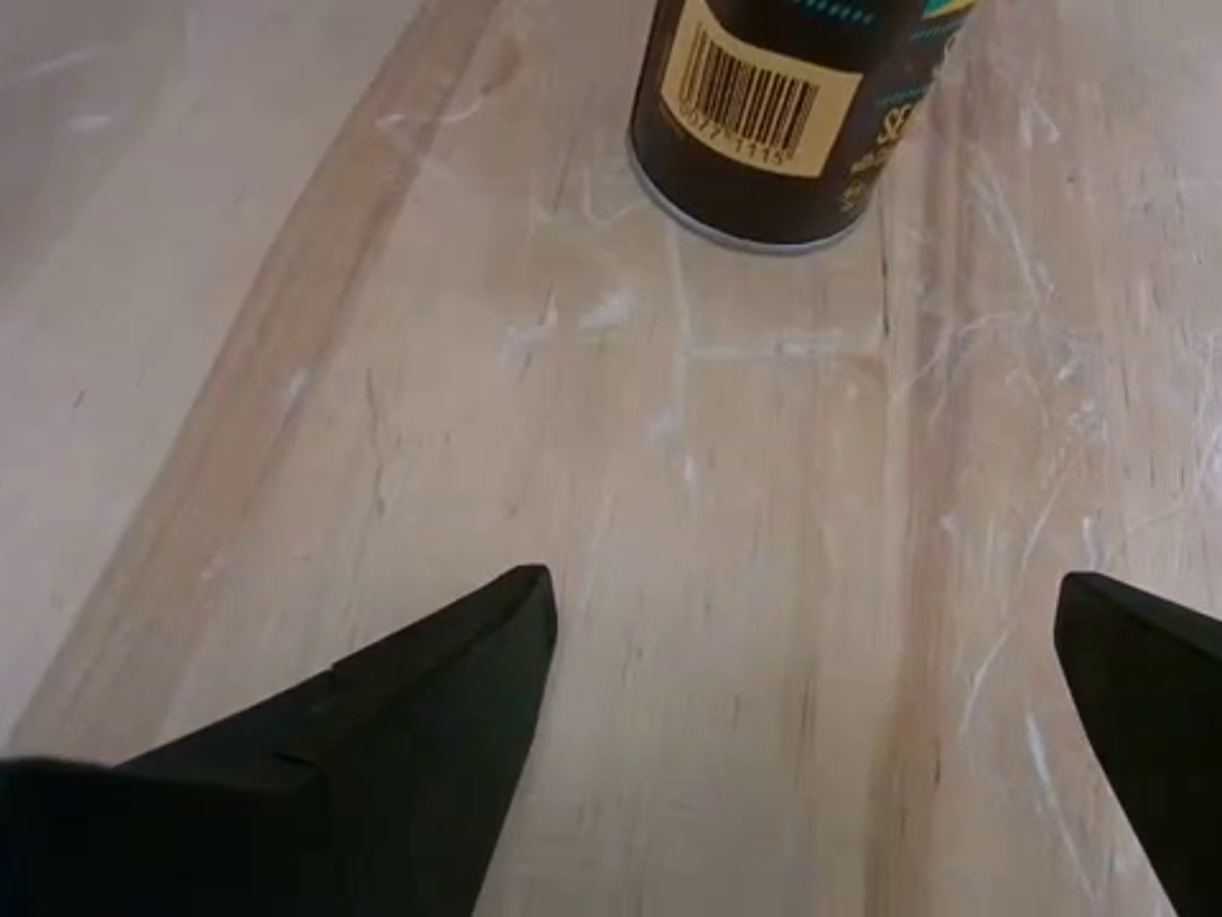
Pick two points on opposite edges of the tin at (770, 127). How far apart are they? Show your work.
Real size ≈ 5.0 cm
Opposite edges: (630, 127), (905, 127)
Apparent size = 905 − 630 = 275 px
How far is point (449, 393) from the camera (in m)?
0.13
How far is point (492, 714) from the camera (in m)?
0.09
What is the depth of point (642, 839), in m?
0.10
